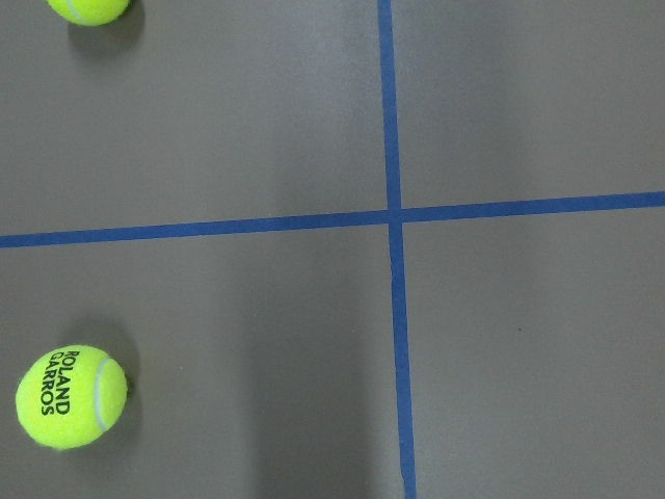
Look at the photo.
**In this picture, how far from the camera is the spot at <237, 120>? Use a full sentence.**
The range from the camera to the spot at <237, 120> is 371 millimetres.

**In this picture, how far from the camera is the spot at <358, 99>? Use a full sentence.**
The range from the camera to the spot at <358, 99> is 359 millimetres.

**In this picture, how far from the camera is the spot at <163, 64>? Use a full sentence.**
The range from the camera to the spot at <163, 64> is 382 millimetres.

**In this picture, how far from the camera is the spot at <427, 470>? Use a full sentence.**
The range from the camera to the spot at <427, 470> is 338 millimetres.

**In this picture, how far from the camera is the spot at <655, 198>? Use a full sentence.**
The range from the camera to the spot at <655, 198> is 329 millimetres.

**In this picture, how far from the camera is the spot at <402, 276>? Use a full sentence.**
The range from the camera to the spot at <402, 276> is 348 millimetres.

